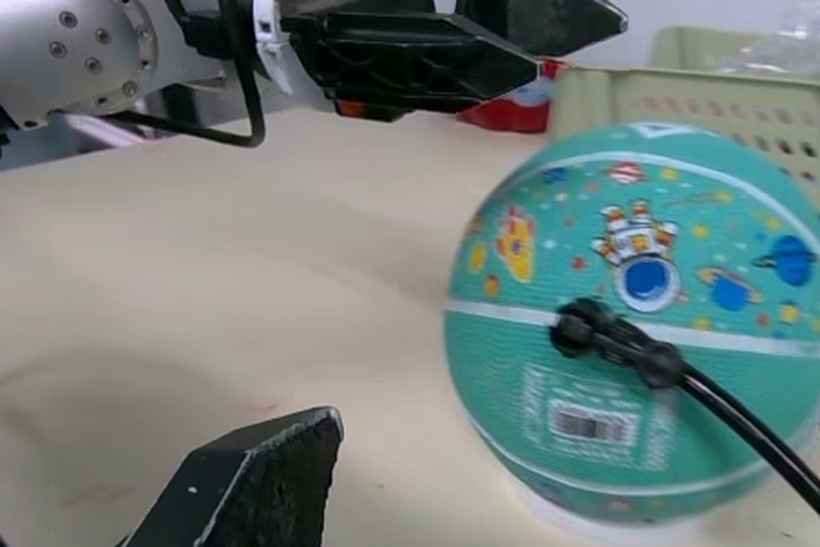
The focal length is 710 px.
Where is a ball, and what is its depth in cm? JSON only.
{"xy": [665, 221], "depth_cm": 24.9}
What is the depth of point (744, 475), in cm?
26.8
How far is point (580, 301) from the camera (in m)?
0.238
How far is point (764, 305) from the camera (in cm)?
24.8
